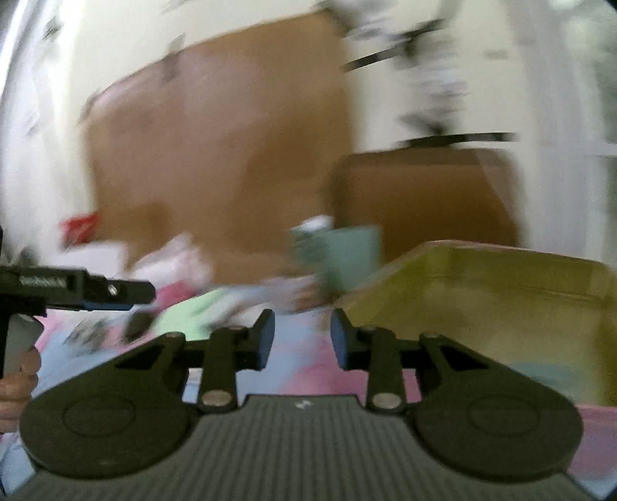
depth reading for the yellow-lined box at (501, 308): 29.6 centimeters
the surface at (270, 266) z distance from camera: 55.6 centimeters
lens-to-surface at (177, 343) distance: 8.1 centimeters
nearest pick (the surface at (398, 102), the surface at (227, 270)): The surface at (398, 102)
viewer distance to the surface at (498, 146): 40.4 centimeters
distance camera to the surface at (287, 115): 47.2 centimeters
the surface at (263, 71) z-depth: 45.7 centimeters
